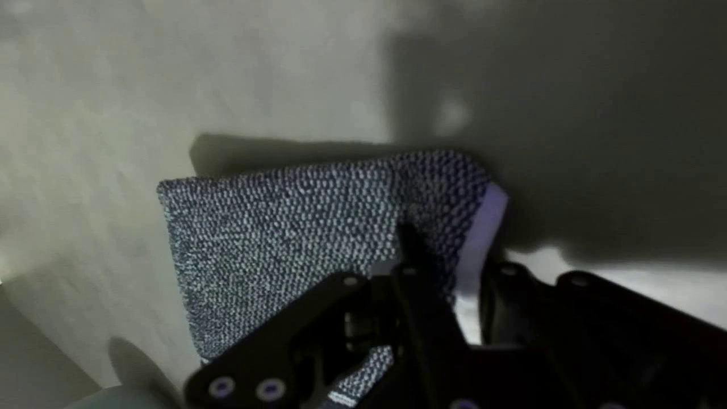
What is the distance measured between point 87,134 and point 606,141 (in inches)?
13.97

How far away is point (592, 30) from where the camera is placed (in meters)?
0.127

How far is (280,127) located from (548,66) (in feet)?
0.421

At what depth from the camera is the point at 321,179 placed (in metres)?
0.179

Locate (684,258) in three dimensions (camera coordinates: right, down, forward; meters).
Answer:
(0.106, 0.017, 0.138)

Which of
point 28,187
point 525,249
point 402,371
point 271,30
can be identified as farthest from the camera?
point 28,187

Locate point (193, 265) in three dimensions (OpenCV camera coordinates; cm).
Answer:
(-9.7, 3.3, 23.7)

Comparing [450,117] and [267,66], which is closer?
[450,117]

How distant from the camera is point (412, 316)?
0.098m

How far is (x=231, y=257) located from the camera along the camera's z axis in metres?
0.221

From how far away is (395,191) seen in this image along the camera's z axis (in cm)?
16.3

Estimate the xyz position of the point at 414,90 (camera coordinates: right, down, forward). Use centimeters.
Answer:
(2.0, -4.6, 16.5)

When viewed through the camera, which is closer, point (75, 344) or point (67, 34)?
point (67, 34)

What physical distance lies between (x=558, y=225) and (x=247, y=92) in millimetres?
160

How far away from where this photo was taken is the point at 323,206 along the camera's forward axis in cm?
18.1

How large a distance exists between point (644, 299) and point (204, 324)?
224mm

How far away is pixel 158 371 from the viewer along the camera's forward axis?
46.3 cm

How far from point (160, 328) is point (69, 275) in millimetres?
181

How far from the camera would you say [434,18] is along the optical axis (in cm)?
15.0

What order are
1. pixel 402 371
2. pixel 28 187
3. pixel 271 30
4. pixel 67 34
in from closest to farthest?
1. pixel 402 371
2. pixel 271 30
3. pixel 67 34
4. pixel 28 187

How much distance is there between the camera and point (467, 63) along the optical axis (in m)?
0.150

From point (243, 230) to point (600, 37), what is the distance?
0.169 metres
